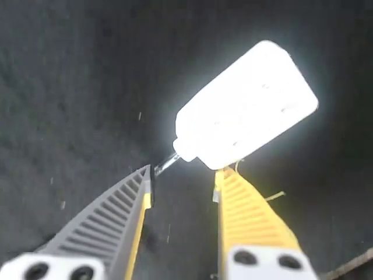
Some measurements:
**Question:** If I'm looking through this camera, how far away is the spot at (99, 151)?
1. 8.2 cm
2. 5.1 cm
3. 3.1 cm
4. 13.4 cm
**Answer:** 4

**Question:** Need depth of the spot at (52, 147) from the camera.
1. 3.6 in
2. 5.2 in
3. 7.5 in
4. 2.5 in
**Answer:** 2

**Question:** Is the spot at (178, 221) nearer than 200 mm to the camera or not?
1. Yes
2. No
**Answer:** 1

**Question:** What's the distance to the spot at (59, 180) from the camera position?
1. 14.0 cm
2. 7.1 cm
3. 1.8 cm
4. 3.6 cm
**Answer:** 1

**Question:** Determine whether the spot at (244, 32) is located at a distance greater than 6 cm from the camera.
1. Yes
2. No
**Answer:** 1

